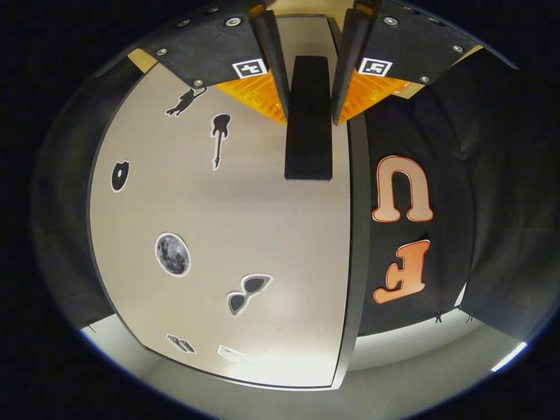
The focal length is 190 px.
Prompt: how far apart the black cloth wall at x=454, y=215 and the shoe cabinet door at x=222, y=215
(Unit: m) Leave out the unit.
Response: 0.935

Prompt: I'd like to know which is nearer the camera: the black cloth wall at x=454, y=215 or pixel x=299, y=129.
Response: pixel x=299, y=129

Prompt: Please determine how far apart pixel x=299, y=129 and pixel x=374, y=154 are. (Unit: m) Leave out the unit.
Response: 0.631

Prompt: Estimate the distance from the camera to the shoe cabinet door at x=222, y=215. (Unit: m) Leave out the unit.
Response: 0.159

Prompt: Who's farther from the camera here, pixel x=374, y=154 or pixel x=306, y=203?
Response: pixel x=374, y=154

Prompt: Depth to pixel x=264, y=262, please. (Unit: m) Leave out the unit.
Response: 0.159

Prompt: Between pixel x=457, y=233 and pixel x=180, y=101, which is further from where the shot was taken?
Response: pixel x=457, y=233

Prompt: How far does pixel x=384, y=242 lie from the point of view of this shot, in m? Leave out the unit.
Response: 0.625

